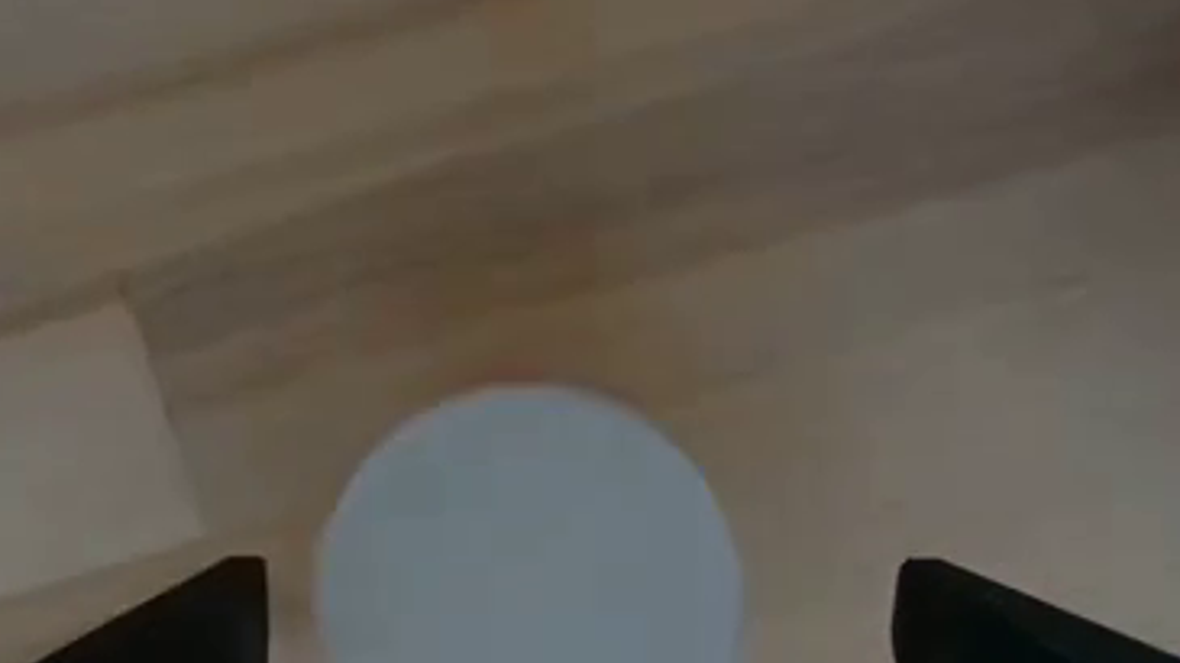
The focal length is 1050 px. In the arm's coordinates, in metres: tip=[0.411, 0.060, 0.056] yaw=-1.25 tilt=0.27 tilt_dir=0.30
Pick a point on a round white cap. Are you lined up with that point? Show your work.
Round white cap: at (531, 638)
Spot straight below the gripper: (595, 612)
Error right in the picture ~ -0.006 m
Error up in the picture ~ -0.002 m
Picture right, in the arm's axes = (cos(yaw), sin(yaw)) = (cos(-1.25), sin(-1.25)) = (0.315, -0.949)
Picture up, in the arm's axes = (-sin(yaw), cos(yaw)) = (0.949, 0.315)
Move = error right * picture right + error up * picture up = -0.006 * (0.315, -0.949) + (-0.002) * (0.949, 0.315) = (-0.004, 0.005) m
New position = tip + move = (0.411, 0.060) + (-0.004, 0.005) = (0.407, 0.065) m
Length of the move = sqrt((-0.004)**2 + 0.005**2) = 0.006 m
Lined up (within 0.02 m)? 0.006 < 0.02, so yes
